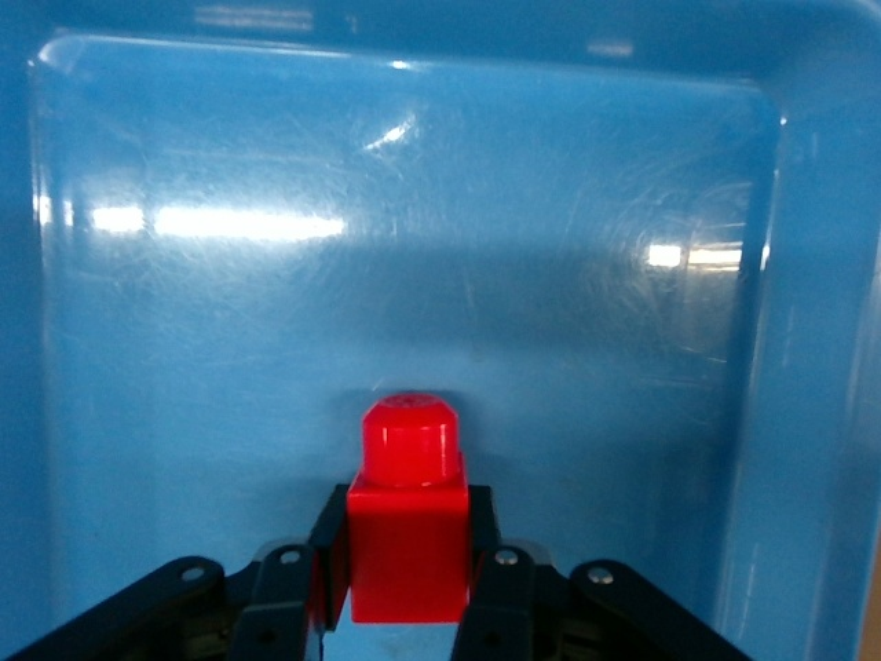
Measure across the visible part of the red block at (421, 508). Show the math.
Real size ~ 3.1 cm
Edges: (347, 508), (468, 508)
Size in pixels = 468 - 347 = 121 px
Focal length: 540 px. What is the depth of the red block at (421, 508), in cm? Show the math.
Distance from the camera = focal length * real size / size in pixels = 540 * 3.1 / 121 = 13.8 cm
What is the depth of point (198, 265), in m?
0.15
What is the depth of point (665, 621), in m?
0.10
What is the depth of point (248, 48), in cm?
14.7
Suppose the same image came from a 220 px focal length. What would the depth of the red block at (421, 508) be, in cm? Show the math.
Distance from the camera = focal length * real size / size in pixels = 220 * 3.1 / 121 = 5.6 cm
